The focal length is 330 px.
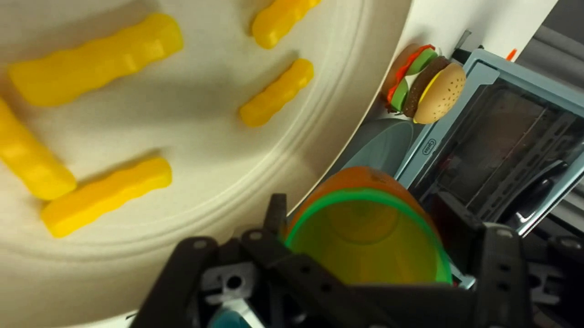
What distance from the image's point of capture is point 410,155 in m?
0.48

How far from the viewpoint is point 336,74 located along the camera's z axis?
23.4 cm

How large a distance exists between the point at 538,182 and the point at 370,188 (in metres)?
0.34

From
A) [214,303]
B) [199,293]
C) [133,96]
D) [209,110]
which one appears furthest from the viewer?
[209,110]

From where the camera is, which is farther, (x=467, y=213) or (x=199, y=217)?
(x=199, y=217)

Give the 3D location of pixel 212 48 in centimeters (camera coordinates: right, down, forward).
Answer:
(-3.6, -5.2, 15.0)

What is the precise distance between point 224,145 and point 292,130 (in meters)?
0.06

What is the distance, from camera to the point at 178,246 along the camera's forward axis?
0.11m

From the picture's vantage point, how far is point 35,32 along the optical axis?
97mm

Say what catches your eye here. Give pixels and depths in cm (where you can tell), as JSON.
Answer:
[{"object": "pale plate", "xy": [319, 150], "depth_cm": 25.9}, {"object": "green cup", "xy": [364, 241]}]

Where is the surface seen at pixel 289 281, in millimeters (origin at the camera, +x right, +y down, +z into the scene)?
(-1, 32, 91)

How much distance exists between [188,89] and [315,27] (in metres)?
0.09

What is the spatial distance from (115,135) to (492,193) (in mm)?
458

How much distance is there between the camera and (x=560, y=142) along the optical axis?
387 millimetres

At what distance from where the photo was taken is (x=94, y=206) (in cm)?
13.7

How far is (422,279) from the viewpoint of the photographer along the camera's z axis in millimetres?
149

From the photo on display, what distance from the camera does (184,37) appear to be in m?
0.14
